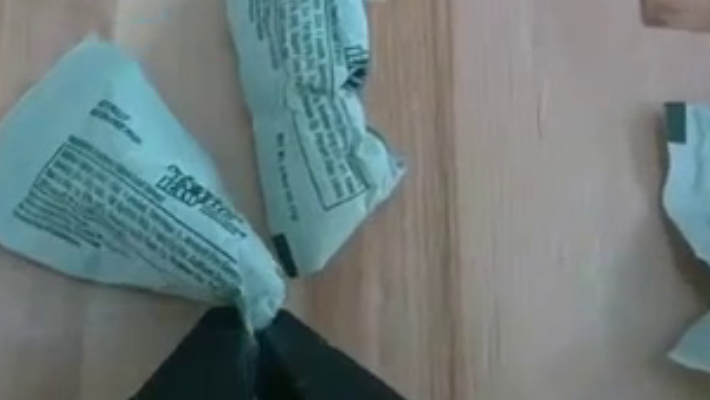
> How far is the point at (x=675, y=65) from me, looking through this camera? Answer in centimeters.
Looks like 14.0 cm.
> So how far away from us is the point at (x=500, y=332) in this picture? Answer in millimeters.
The point at (x=500, y=332) sits about 122 mm away.
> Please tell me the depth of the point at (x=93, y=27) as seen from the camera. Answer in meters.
Maybe 0.116 m.
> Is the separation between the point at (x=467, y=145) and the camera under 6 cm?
no
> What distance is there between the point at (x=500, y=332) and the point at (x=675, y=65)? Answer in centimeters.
5.5 cm or so.
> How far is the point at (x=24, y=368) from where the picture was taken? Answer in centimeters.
That's 10.2 cm.
